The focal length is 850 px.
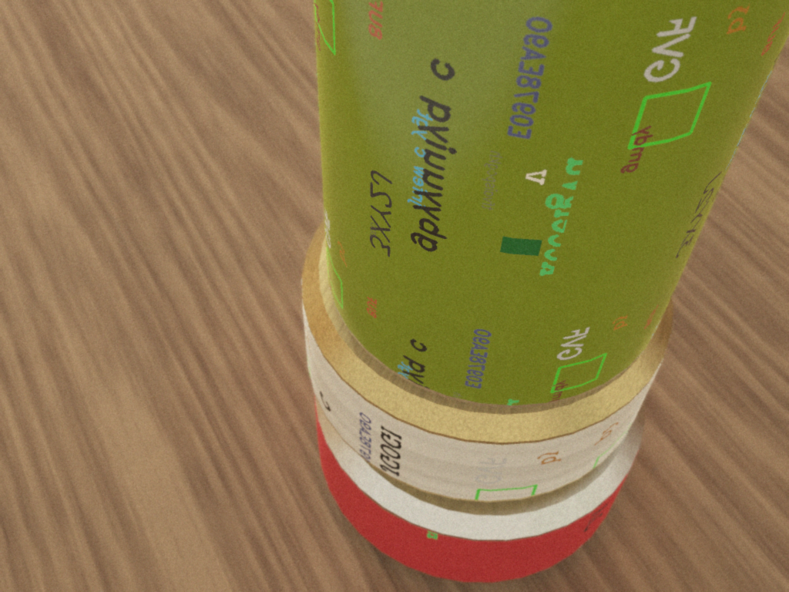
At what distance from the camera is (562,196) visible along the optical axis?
0.399ft

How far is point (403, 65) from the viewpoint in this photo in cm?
11.4

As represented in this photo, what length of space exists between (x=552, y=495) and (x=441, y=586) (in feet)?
0.141

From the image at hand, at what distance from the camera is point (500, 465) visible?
0.177 m

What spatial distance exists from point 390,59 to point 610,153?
32 millimetres

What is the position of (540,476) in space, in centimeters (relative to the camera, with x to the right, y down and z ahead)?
(3.2, 3.9, 18.5)

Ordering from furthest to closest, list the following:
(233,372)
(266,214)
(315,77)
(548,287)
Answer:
(315,77) → (266,214) → (233,372) → (548,287)

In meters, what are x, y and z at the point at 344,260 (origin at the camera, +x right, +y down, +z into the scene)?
(-0.010, -0.007, 0.161)

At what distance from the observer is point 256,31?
1.207 feet

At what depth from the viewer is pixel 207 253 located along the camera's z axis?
28.7 cm

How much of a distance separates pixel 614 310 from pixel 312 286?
7.1 centimetres

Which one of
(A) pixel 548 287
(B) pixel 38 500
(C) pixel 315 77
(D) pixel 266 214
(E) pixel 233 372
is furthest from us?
(C) pixel 315 77

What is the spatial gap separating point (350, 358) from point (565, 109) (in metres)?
0.084

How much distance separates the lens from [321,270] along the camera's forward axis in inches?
7.55

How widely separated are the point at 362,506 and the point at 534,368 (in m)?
0.072

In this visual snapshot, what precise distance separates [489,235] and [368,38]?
0.034 m

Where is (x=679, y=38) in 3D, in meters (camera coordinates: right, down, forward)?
(0.034, -0.031, 0.103)

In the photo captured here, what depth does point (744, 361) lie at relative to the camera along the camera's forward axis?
265mm

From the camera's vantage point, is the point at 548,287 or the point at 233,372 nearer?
the point at 548,287

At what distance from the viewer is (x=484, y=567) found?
207 millimetres

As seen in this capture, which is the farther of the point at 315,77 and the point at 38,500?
the point at 315,77

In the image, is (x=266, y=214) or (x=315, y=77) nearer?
(x=266, y=214)

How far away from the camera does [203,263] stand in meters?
0.284
